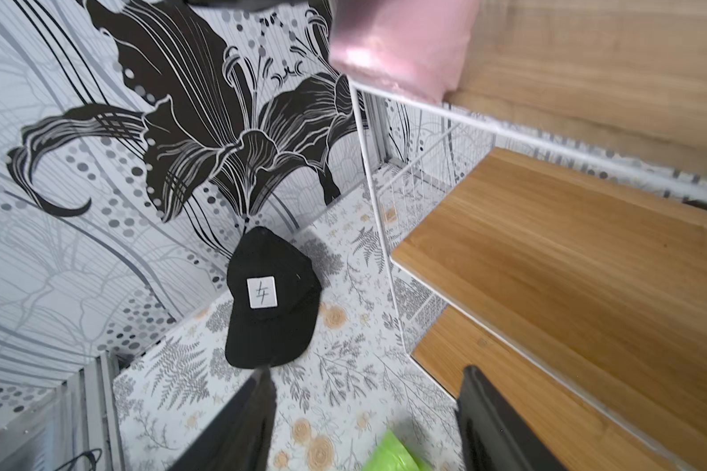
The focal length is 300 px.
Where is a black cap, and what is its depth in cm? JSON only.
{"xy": [271, 323], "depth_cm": 51.5}
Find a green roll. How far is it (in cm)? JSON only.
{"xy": [386, 460], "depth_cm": 34.7}
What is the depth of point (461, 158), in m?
0.622
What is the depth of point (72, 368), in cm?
55.8
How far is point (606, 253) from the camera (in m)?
0.240
